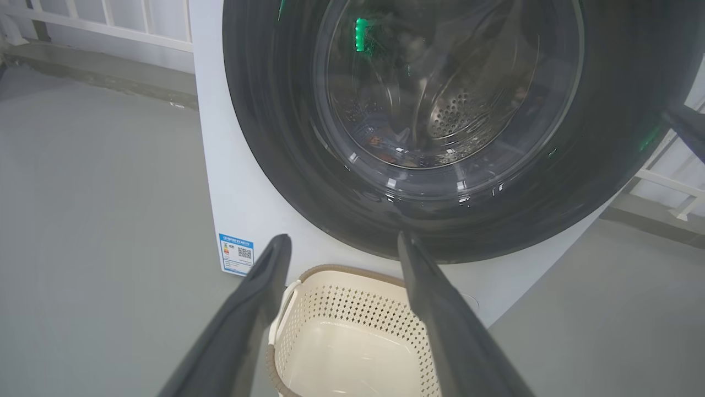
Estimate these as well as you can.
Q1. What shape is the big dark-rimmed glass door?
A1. Round

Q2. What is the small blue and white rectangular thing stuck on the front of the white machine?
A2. It is a label with printed text and a square code on it.

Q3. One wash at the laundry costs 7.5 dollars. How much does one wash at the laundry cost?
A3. One wash costs 7.5 dollars.

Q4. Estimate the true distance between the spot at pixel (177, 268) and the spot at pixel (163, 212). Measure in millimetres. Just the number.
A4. 195

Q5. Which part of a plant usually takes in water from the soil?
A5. The roots

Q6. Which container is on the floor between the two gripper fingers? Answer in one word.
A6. Basket

